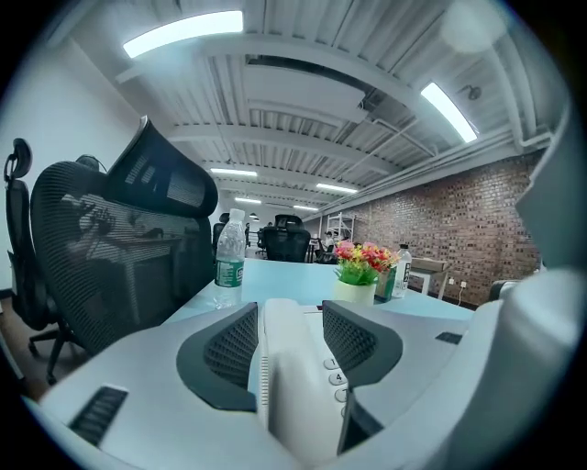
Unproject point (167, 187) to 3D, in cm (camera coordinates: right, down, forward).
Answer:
(-26.5, -9.7, 22.3)

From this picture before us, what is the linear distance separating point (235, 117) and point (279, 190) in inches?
108.62

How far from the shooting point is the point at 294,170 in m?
4.065

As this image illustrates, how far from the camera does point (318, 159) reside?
3284 mm

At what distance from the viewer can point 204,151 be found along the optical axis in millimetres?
2860

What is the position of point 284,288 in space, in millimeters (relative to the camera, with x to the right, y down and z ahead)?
(-32, 196, 475)

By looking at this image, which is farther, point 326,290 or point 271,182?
point 271,182

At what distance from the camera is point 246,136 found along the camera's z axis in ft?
7.255

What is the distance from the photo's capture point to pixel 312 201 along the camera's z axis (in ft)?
15.393

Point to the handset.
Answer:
(294,404)

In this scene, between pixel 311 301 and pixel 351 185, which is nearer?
pixel 311 301

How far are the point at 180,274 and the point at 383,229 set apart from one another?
4.467m

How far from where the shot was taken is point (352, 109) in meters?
1.396

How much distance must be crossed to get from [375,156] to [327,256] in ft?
8.938

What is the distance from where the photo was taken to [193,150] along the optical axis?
2.699 m

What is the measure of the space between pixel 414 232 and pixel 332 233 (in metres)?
2.326

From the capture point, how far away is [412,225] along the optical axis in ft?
9.275

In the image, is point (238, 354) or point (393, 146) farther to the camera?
point (393, 146)
